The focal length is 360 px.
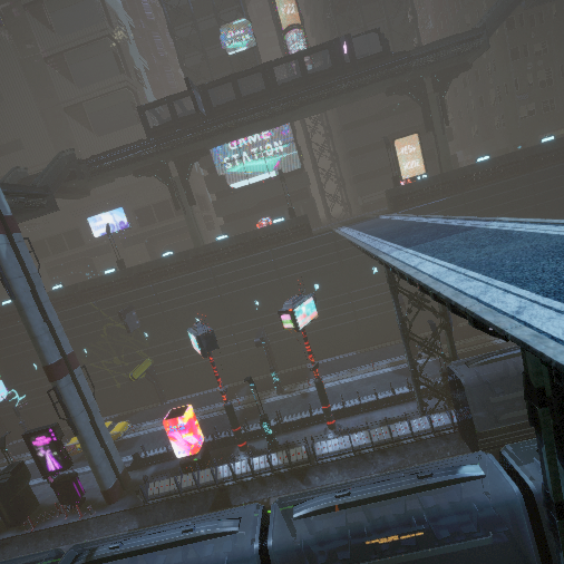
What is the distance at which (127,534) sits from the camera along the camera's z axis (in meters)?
20.8

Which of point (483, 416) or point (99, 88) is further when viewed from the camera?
point (99, 88)

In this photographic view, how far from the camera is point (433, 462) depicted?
19107 millimetres

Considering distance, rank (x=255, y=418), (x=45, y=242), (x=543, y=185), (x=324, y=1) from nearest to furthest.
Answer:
(x=255, y=418) → (x=543, y=185) → (x=324, y=1) → (x=45, y=242)

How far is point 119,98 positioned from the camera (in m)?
46.6

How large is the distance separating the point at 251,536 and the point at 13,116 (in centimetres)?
5558

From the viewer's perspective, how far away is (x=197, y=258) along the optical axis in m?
34.7

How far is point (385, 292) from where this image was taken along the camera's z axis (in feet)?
111

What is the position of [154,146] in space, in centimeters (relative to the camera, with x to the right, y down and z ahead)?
(-1158, -1230, 3303)

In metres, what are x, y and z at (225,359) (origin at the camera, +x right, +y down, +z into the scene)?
(-5.61, 7.82, 35.83)

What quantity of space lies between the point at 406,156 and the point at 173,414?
37.6 metres

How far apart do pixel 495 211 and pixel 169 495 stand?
3416cm

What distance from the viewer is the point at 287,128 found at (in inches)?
1621

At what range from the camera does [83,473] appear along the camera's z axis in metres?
28.2

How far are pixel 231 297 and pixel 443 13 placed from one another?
47.6 m

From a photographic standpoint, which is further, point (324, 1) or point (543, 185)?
point (324, 1)

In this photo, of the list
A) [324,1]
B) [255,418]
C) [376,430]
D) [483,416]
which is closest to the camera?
[483,416]

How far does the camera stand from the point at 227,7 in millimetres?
40512

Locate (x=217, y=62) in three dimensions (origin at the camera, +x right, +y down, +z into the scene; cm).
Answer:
(-726, -2495, 4140)

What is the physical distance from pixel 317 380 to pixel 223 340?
14.9m

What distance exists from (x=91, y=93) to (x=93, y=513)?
46564 millimetres

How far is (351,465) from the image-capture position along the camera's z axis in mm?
20823

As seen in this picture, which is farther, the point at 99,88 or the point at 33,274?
the point at 99,88
